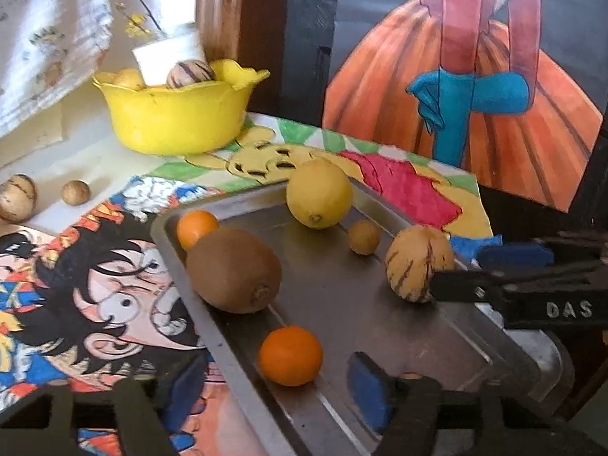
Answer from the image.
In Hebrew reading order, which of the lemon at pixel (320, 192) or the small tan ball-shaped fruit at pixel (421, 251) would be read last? The lemon
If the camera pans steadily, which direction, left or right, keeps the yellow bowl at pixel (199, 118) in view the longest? Left
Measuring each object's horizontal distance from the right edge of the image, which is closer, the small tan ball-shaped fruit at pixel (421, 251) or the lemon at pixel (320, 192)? The small tan ball-shaped fruit
